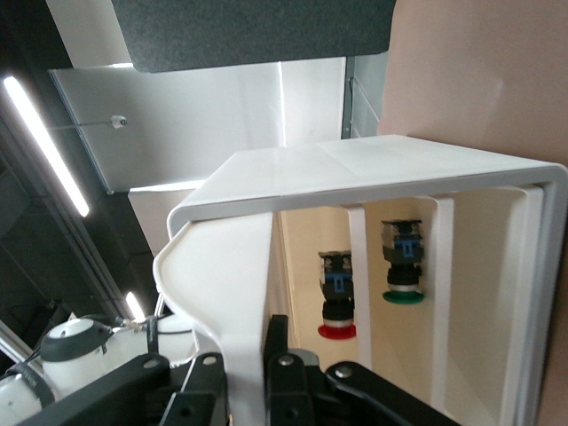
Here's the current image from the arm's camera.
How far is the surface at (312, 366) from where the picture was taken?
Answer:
0.126 meters.
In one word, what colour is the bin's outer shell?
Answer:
White
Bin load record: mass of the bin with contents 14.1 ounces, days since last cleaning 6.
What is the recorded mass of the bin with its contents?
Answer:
The recorded mass is 14.1 ounces.
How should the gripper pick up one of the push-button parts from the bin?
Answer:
Grip it gently around its body and lift it clear of the dividers without pressing on the cap.
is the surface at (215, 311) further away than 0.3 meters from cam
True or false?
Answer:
False.
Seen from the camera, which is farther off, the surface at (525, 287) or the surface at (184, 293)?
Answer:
The surface at (525, 287).
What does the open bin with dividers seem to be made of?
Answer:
It seems to be made of smooth, rigid plastic.
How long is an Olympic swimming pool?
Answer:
An Olympic swimming pool is 50 metres long.
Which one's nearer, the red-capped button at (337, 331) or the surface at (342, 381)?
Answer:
The surface at (342, 381).
